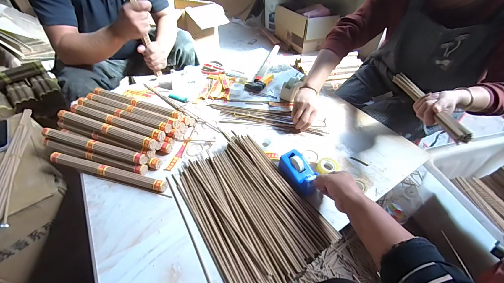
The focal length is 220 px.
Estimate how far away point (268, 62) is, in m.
0.912
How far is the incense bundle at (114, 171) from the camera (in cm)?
53.2
